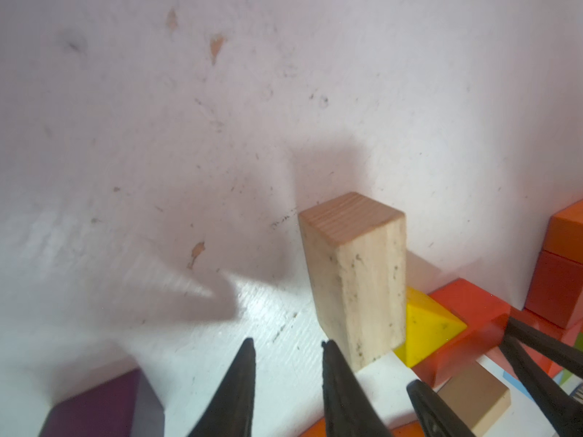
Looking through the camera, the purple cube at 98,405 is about 8.3 cm away.
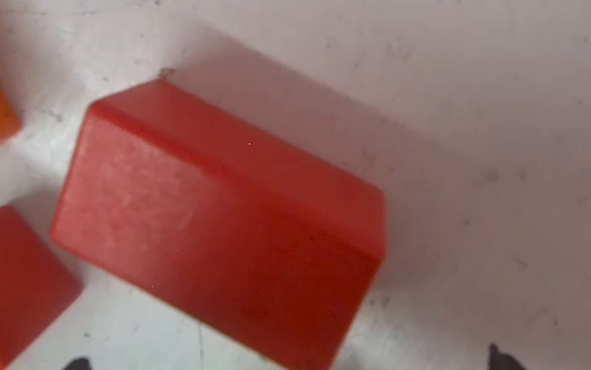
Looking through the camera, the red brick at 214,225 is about 9.4 cm away.
